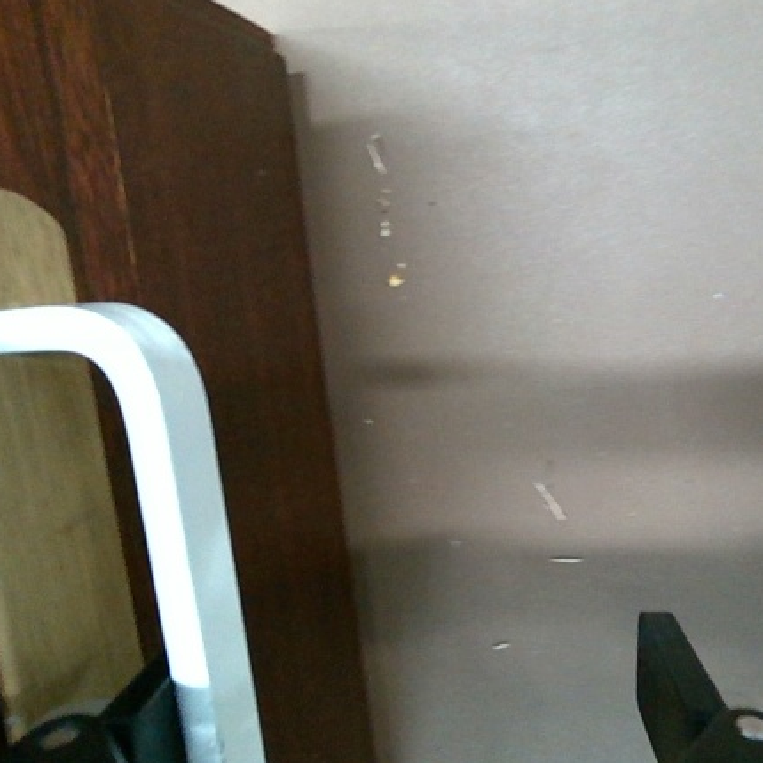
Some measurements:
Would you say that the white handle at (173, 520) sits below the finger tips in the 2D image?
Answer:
No.
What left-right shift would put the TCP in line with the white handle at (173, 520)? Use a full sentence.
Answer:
Lining my fingers up with the white handle at (173, 520) takes a sideways move of 4.0 cm to the left.
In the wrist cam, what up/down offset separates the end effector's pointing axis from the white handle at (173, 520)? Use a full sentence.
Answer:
The TCP, moving up or down in the tool frame to center on the white handle at (173, 520), needs to go 4.2 cm up.
